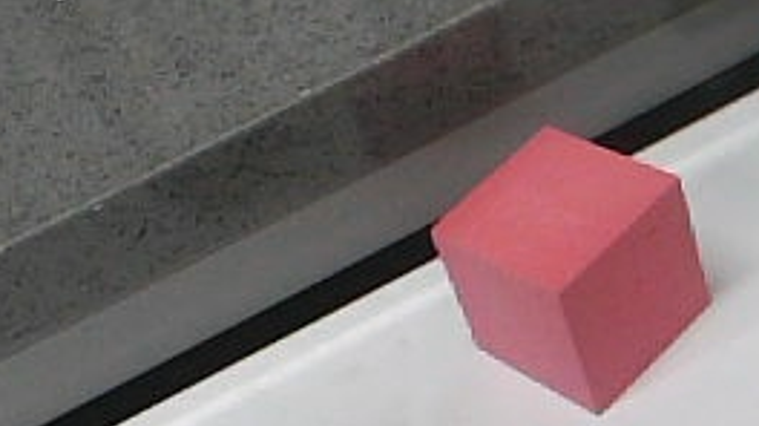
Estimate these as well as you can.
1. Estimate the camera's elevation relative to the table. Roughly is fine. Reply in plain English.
The lens's height over the table is 14 inches.
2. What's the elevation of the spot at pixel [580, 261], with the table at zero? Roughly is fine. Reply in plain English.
Relative to the table, the height of the spot at pixel [580, 261] is 2 inches.
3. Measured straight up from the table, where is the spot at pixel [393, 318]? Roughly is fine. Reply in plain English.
Measured up from the table, the spot at pixel [393, 318] is at 0 inches.
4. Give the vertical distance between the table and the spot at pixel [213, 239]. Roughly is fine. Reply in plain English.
Relative to the table, the height of the spot at pixel [213, 239] is 2 inches.
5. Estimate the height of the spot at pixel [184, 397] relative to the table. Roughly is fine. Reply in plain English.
Relative to the table, the height of the spot at pixel [184, 397] is 0 inches.
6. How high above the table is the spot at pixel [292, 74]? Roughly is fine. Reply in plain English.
Measured up from the table, the spot at pixel [292, 74] is at 4 inches.
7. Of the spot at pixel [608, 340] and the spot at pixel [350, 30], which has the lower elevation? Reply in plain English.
The one that's lower is the spot at pixel [608, 340].
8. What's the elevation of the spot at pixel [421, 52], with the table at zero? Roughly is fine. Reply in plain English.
Relative to the table, the height of the spot at pixel [421, 52] is 4 inches.
